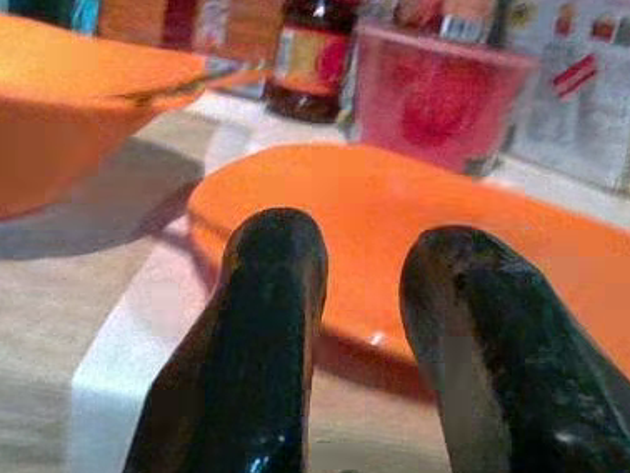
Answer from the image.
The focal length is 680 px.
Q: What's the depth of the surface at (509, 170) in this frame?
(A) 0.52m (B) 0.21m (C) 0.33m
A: A
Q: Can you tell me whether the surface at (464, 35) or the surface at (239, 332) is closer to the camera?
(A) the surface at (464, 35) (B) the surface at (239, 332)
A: B
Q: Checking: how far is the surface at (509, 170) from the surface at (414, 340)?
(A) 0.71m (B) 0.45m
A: B
